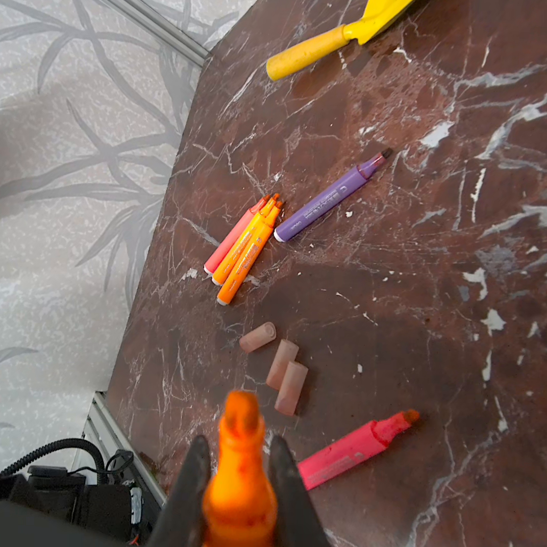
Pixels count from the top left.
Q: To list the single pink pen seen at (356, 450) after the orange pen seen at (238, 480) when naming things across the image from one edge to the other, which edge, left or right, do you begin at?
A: left
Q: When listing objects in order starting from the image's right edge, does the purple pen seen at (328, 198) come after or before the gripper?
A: before
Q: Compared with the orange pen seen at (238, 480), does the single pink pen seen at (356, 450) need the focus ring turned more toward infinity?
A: yes
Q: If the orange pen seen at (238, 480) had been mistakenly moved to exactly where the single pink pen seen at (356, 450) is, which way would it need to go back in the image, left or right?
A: left
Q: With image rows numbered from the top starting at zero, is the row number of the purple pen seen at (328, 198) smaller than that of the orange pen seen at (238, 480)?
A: yes
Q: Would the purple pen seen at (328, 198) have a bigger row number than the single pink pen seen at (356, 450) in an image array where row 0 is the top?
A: no
